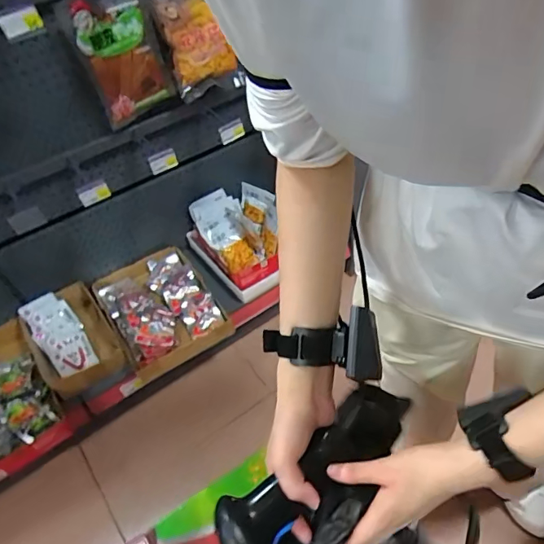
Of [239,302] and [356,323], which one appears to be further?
[239,302]

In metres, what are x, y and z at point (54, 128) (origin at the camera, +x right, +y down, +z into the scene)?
(-0.484, -0.321, 1.133)

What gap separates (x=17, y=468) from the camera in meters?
1.09

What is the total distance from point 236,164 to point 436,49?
1.31 metres

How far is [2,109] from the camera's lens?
1.07 metres

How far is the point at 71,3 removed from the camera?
101.6 cm

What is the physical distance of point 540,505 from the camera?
37.08 inches

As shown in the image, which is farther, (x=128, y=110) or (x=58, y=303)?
(x=58, y=303)

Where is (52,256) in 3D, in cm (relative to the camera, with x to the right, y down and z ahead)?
(-58.2, -3.5, 132.1)

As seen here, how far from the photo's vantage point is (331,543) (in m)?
0.39

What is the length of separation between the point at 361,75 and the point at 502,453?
11.33 inches

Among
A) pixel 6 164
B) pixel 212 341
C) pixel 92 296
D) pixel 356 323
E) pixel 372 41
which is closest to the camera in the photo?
pixel 372 41

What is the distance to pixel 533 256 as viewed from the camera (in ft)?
1.14

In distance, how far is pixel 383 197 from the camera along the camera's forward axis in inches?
18.37

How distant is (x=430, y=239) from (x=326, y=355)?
0.471ft

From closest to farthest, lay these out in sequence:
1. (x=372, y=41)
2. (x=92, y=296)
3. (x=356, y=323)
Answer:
(x=372, y=41)
(x=356, y=323)
(x=92, y=296)

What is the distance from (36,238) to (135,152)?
1.061ft

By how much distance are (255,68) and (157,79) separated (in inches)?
36.38

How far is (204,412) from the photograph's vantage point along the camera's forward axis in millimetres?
1346

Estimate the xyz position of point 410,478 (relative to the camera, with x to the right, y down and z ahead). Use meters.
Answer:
(0.116, 0.173, 0.366)

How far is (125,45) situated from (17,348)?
89.7 cm

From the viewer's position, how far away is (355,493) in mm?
446

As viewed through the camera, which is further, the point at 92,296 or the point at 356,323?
the point at 92,296
